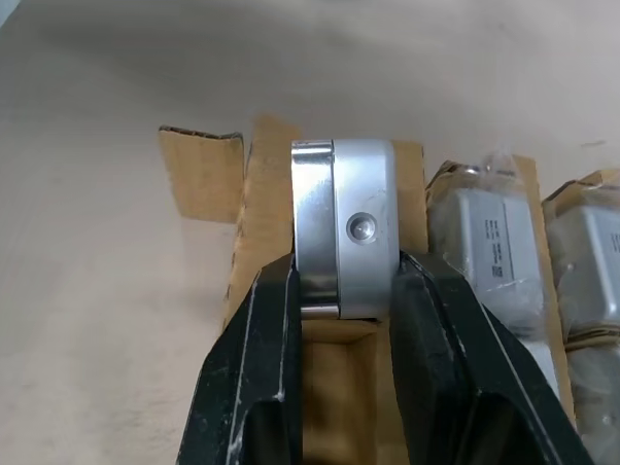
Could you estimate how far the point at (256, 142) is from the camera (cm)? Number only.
13.8
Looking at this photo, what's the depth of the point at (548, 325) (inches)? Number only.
4.9
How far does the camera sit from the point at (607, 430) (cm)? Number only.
11.5
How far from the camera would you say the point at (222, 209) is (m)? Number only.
0.147
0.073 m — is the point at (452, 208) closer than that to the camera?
Nope
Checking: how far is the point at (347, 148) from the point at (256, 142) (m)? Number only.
0.057
